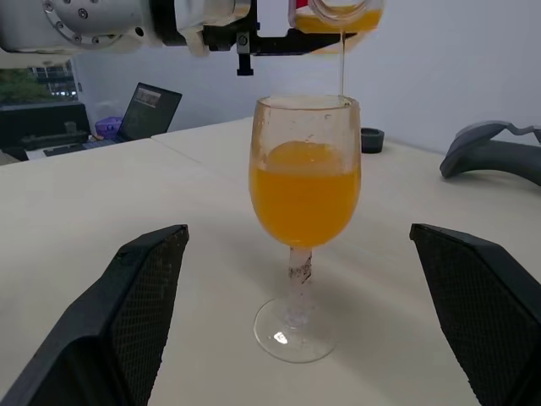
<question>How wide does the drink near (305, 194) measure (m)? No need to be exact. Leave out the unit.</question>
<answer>0.07</answer>
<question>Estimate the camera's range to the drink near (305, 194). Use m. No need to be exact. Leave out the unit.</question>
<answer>0.19</answer>
